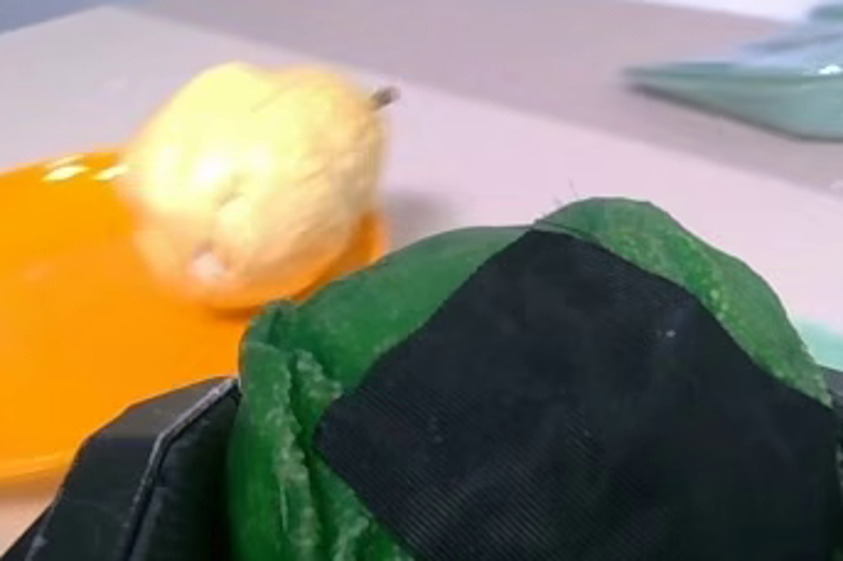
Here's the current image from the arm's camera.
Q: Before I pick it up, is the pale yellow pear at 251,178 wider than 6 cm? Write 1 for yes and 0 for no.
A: 1
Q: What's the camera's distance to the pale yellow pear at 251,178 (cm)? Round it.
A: The range from the camera to the pale yellow pear at 251,178 is 28 cm.
